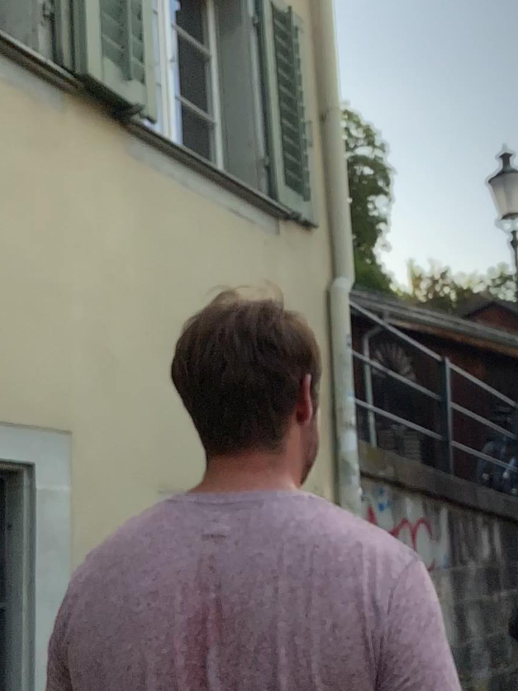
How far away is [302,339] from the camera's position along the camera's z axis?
49.1 inches

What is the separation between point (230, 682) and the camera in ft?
3.23

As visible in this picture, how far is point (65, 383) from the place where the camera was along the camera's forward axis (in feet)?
10.9

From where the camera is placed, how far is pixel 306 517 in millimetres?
1083

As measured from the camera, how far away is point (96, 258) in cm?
359

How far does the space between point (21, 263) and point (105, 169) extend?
0.65 m

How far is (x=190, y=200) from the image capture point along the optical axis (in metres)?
4.22

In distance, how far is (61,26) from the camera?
355 centimetres

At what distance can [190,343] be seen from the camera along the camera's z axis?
1.18 metres

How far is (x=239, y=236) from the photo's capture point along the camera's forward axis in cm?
462

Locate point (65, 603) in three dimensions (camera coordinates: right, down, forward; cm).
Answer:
(-23, 30, 113)

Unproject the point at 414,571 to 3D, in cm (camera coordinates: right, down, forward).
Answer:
(18, 26, 109)

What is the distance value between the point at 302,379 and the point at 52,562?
2062mm

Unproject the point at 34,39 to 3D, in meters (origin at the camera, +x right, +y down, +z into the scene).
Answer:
(-0.80, -1.08, 3.53)
